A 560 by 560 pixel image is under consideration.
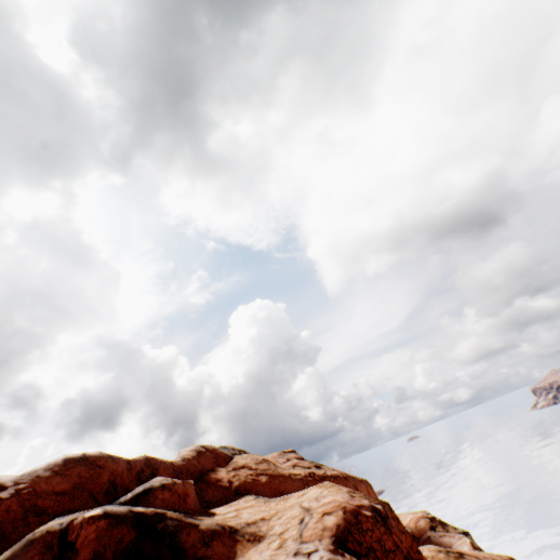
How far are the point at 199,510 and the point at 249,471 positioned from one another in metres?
8.74

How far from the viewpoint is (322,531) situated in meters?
17.3

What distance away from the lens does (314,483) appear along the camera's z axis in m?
31.8

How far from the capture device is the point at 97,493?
20.9 meters

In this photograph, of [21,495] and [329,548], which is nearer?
[329,548]

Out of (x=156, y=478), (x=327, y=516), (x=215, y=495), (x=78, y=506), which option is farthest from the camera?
(x=215, y=495)

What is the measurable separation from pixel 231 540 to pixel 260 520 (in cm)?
263

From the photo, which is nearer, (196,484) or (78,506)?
(78,506)

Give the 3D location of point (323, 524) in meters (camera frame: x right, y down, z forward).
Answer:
(2.24, 13.27, 17.74)

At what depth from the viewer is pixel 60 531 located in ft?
49.5

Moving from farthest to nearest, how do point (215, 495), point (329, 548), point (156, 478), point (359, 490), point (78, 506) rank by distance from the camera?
point (359, 490)
point (215, 495)
point (156, 478)
point (78, 506)
point (329, 548)

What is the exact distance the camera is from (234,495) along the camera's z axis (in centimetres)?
2701

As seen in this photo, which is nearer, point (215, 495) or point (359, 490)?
point (215, 495)

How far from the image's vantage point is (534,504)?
3016 inches

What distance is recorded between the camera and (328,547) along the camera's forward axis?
15.9 metres

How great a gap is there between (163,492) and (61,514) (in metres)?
5.97

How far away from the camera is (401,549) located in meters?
17.1

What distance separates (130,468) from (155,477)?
2.16m

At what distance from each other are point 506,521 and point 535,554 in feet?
62.0

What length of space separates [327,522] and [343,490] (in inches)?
194

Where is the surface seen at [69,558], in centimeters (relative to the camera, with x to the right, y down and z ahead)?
(-969, 1302, 1457)

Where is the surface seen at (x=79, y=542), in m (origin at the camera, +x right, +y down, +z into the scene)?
(-9.36, 12.42, 14.82)

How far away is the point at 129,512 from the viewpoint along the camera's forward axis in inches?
670
